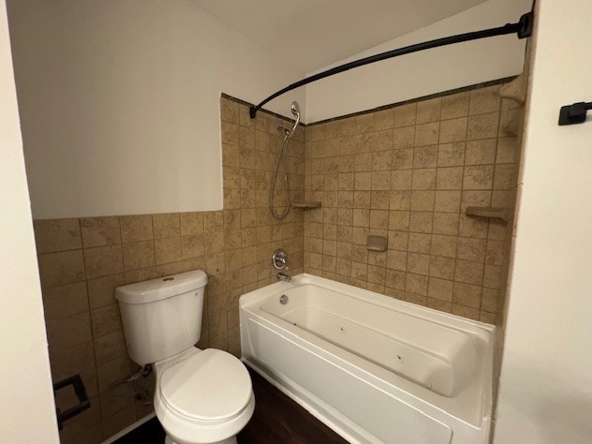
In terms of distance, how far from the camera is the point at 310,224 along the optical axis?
2.16m

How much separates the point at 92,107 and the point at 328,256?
5.72 ft

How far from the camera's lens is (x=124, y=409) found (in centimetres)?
124

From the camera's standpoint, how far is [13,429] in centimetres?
46

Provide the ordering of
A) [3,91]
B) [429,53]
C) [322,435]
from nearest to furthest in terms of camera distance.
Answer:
[3,91], [322,435], [429,53]

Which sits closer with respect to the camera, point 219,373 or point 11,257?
point 11,257

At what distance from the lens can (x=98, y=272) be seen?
1095 millimetres

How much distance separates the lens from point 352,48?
5.69 feet

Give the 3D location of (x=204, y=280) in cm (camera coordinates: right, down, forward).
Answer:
(-49, 32, 132)

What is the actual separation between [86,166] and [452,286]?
2059mm

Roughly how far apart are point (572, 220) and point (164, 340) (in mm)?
1580

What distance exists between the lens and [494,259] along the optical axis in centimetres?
140

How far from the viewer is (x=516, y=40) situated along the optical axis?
1266 millimetres

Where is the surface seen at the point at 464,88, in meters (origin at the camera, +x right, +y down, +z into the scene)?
(0.98, -0.77, 1.42)

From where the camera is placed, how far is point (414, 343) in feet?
5.38

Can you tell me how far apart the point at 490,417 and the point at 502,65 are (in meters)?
1.66

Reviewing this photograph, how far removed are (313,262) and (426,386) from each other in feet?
3.75

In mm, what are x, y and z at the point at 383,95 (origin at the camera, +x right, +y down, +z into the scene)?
(614, -891, 1712)

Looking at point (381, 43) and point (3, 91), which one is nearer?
point (3, 91)

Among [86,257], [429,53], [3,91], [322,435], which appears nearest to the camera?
[3,91]

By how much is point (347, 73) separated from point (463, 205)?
1.26 meters

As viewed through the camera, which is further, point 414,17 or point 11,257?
point 414,17

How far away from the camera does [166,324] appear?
118 cm
